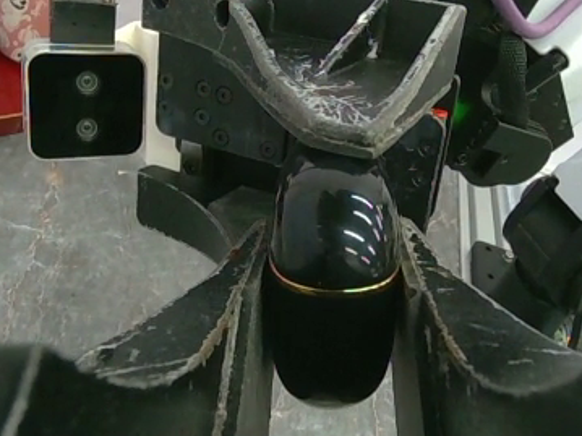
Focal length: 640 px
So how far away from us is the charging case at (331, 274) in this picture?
11.2 centimeters

